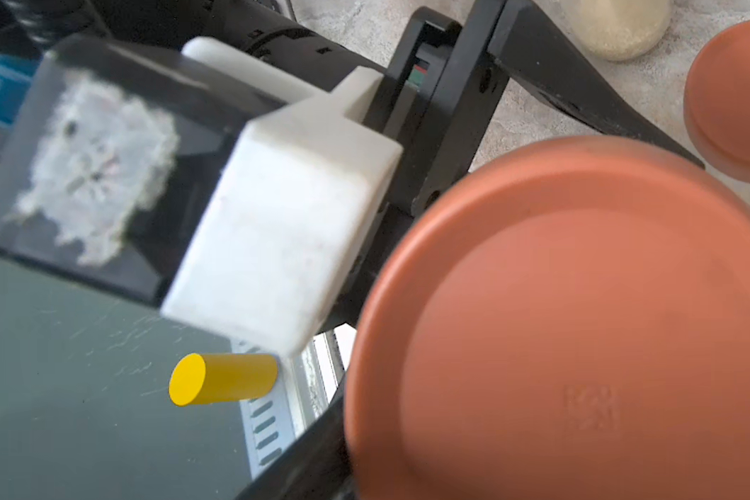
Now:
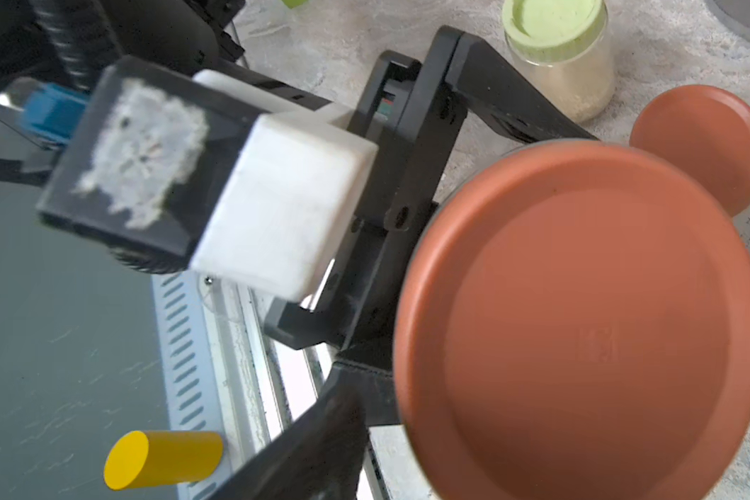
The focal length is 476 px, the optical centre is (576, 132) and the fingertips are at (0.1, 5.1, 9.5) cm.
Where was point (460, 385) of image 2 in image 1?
[420, 449]
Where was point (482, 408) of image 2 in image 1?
[448, 475]
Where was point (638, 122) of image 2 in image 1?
[696, 61]
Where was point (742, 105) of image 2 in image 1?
out of view
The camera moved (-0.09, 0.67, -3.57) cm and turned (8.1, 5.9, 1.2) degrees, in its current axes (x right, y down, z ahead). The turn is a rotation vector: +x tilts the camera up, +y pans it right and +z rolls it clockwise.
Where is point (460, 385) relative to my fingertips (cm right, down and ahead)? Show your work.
Match in image 1: (420, 449)
Lens distortion: small
Without the rotation = (420, 449) rotated by (-8.1, -5.9, -1.2) degrees = (349, 579)
Shift in y = 579 − 385 = 194 px
Pixels from centre = 579 − 132 = 447 px
Depth = (focal length × move down − pixels from centre × move ahead) / shift = (476 × 0.67 − 447 × (-3.57)) / 194 = (318.92 − (-1595.79)) / 194 = 1914.71 / 194 = 9.9 cm
Right of the camera ≈ -2.4 cm
Down from the camera ≈ 4.9 cm
Offset = (right, down, depth) − fingertips = (-2.4, 4.9, 9.9) − (0.1, 5.1, 9.5) = (-2.5, -0.2, 0.4) cm
Between the fingers? maybe
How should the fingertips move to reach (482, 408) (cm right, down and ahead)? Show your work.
Match in image 1: (448, 475)
Lens distortion: small
Without the rotation = (448, 475) rotated by (-8.1, -5.9, -1.2) degrees = (382, 609)
Shift in y = 609 − 408 = 201 px
Pixels from centre = 609 − 132 = 477 px
Depth = (focal length × move down − pixels from centre × move ahead) / shift = (476 × 0.67 − 477 × (-3.57)) / 201 = (318.92 − (-1702.89)) / 201 = 2021.81 / 201 = 10.1 cm
Right of the camera ≈ -2.0 cm
Down from the camera ≈ 5.5 cm
Offset = (right, down, depth) − fingertips = (-2.0, 5.5, 10.1) − (0.1, 5.1, 9.5) = (-2.1, 0.4, 0.6) cm
Between the fingers? maybe
